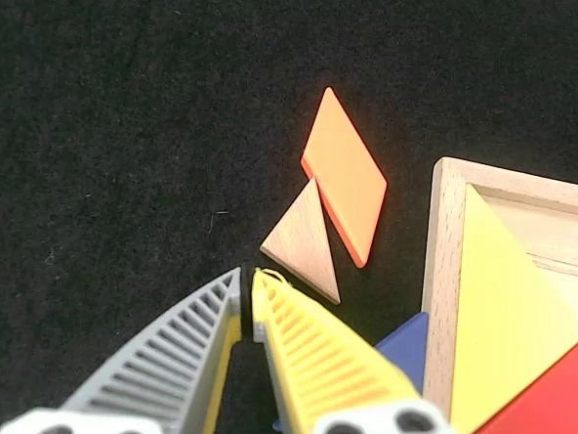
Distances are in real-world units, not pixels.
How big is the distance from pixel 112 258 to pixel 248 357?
0.060m

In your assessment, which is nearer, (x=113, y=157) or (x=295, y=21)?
(x=113, y=157)

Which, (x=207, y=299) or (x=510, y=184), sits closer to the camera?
(x=207, y=299)

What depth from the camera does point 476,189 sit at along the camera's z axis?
0.181m

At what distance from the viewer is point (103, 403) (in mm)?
81

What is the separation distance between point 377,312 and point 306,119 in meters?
0.083

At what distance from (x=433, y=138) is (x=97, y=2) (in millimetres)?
158

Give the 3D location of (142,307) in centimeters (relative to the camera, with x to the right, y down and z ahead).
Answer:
(-5.2, 3.2, 15.5)

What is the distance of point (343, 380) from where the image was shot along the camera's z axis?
0.089m

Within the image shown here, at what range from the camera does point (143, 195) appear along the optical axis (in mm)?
168

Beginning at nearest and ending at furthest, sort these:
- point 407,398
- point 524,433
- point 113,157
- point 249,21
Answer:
point 407,398
point 524,433
point 113,157
point 249,21

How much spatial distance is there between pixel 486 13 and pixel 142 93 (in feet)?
0.545

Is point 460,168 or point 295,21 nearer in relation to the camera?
point 460,168

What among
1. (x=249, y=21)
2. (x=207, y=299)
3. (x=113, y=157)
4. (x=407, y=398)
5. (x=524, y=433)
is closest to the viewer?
(x=407, y=398)

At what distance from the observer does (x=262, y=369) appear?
0.506ft

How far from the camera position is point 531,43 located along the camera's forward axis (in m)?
0.215

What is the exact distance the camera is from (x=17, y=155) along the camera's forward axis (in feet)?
0.544

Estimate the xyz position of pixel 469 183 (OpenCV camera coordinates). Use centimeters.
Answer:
(7.1, -1.3, 17.9)

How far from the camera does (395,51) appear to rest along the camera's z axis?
20.3 centimetres

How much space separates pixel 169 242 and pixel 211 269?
1.9 cm

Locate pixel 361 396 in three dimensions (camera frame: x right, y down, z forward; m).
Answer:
(0.014, 0.034, 0.084)

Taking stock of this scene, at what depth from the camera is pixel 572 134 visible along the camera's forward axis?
0.201 m
